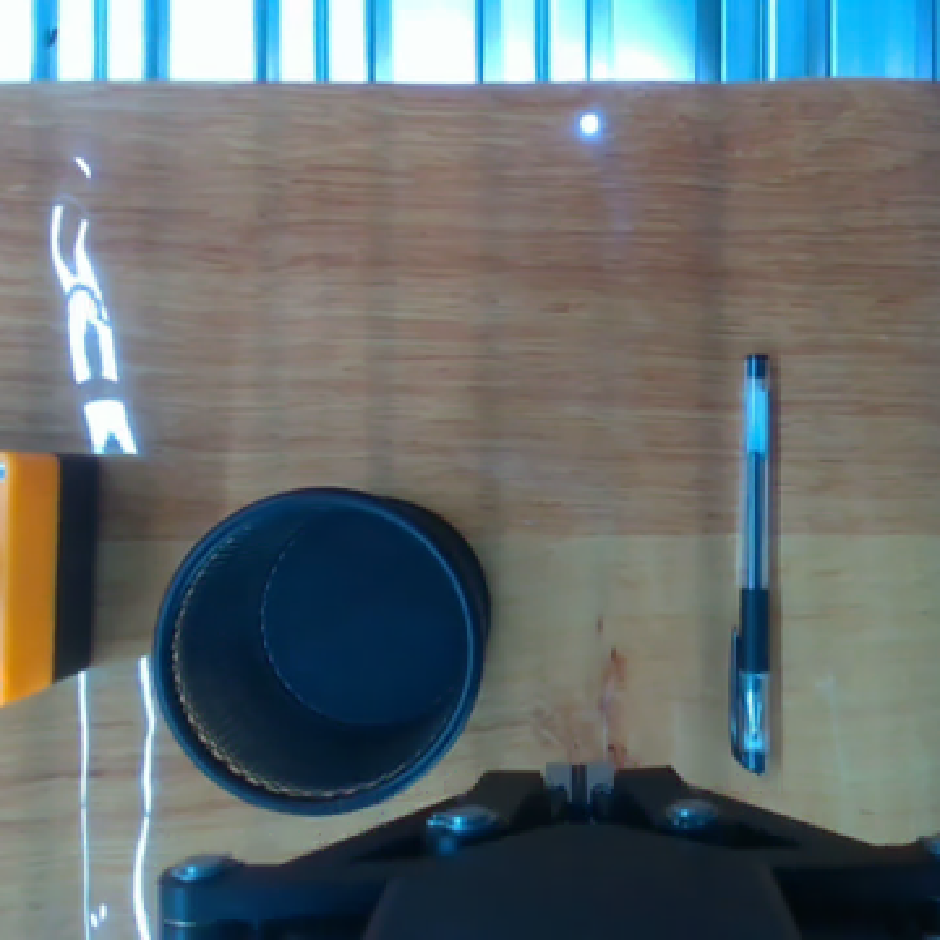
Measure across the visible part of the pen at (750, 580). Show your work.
Actual span ≈ 14.3 cm
Endpoints: (750, 356), (750, 768)
Span in pixels = 768 − 356 = 412 px
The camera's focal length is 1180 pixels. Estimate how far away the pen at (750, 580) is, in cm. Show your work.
Distance from the camera = focal length × actual span ÷ span in pixels = 1180 × 14.3 ÷ 412 = 41.0 cm
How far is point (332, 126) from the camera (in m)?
0.412
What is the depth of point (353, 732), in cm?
39.7
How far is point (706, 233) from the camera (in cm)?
41.2
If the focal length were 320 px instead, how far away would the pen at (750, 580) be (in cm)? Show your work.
Distance from the camera = focal length × actual span ÷ span in pixels = 320 × 14.3 ÷ 412 = 11.1 cm
